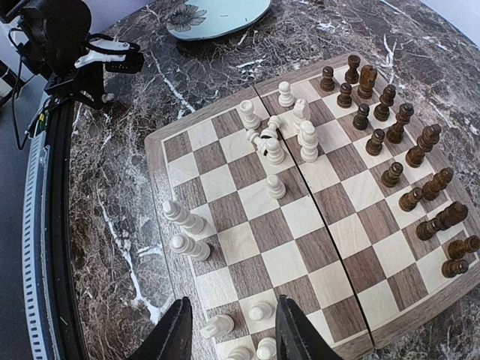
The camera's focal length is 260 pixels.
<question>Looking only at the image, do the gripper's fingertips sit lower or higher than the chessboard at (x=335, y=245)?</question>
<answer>Lower</answer>
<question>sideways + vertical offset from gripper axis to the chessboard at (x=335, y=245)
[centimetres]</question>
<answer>Right by 8.2 centimetres, down by 4.2 centimetres</answer>
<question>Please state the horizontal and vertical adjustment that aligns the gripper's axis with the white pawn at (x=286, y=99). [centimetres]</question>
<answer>Right by 5.3 centimetres, up by 5.4 centimetres</answer>
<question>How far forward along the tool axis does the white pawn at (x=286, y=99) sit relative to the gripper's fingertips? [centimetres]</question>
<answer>Roughly 19.9 centimetres</answer>
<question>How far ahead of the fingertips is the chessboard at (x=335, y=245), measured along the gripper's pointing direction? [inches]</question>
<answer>Roughly 3.5 inches</answer>
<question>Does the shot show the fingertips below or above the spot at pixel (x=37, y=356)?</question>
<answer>Above</answer>
